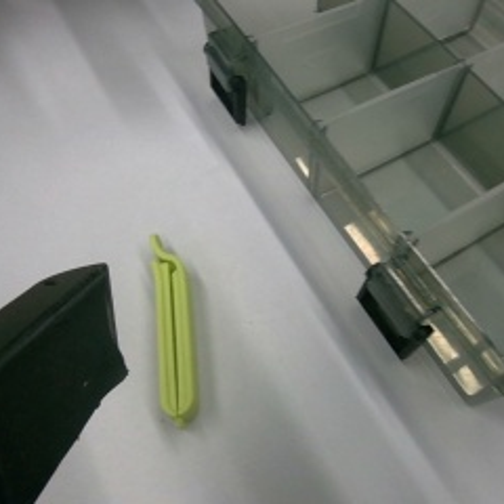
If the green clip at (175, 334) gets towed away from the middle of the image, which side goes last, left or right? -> right
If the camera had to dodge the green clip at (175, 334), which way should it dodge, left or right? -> right
